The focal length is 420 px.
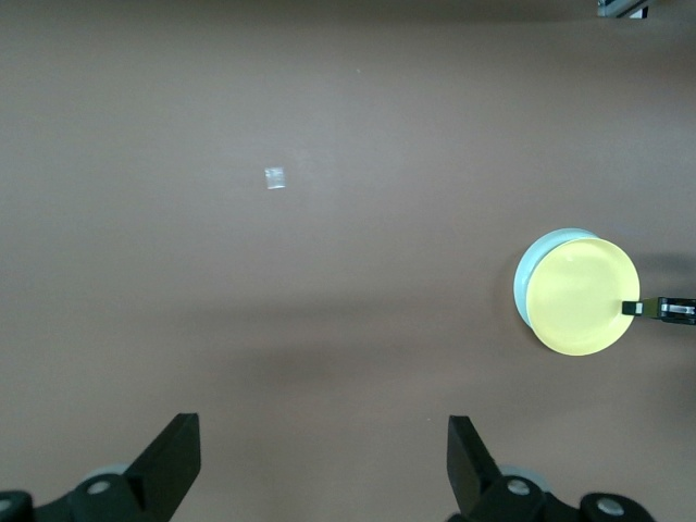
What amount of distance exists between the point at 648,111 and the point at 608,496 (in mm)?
749

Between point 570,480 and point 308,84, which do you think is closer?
point 308,84

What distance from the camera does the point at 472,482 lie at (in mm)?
117

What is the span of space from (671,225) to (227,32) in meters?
0.748

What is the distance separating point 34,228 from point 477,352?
0.683 m

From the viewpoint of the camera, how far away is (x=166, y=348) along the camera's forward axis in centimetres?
62.6

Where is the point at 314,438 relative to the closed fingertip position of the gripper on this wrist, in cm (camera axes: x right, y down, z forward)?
(-4.8, 21.1, 50.0)

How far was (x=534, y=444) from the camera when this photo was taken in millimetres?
702

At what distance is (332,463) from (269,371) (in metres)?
0.184

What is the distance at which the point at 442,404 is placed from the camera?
0.678 m

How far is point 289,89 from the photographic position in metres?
0.601

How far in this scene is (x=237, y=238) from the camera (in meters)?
0.617

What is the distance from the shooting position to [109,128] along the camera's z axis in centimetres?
58.3

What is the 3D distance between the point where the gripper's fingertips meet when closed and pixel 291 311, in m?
0.480

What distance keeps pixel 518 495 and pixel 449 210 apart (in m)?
0.571

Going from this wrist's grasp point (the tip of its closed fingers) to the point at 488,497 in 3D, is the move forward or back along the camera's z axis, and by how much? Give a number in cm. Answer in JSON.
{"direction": "back", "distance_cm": 6.2}

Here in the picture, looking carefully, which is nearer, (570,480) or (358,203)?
(358,203)

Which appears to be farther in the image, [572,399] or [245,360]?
[572,399]

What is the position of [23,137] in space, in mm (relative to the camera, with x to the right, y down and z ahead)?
(-451, -176, 575)

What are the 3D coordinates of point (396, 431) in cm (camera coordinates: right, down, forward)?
(7.2, 26.6, 67.6)

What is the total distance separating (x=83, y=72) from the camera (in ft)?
1.877

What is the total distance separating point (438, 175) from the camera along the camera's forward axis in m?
0.635

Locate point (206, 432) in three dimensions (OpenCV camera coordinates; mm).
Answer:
(-224, 257, 646)

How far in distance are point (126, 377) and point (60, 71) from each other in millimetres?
440

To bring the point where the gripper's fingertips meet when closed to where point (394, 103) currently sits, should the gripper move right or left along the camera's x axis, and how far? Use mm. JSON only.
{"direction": "right", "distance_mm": 73}
